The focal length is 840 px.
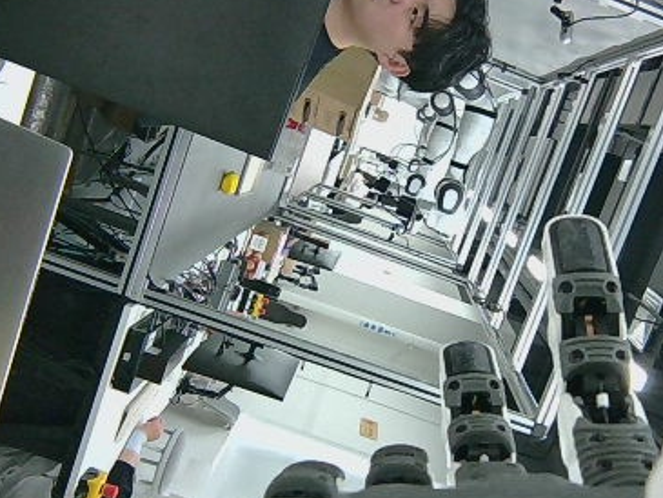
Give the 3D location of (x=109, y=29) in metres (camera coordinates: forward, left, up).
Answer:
(0.682, 0.171, 0.170)

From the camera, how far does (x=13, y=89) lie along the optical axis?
1162 mm

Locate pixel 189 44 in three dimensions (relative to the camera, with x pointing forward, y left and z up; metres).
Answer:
(0.669, 0.108, 0.158)

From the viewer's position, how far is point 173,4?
66.8 cm

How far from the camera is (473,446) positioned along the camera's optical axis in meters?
0.211

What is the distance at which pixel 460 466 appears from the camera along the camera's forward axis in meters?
0.219

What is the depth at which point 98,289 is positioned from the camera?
2328mm

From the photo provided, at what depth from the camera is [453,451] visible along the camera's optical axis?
0.741 feet

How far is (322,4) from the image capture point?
653 millimetres

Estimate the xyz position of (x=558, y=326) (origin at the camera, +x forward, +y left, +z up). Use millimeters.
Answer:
(204, -56, -19)

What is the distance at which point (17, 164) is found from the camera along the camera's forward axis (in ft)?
2.814

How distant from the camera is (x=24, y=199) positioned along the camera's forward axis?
2.808 feet
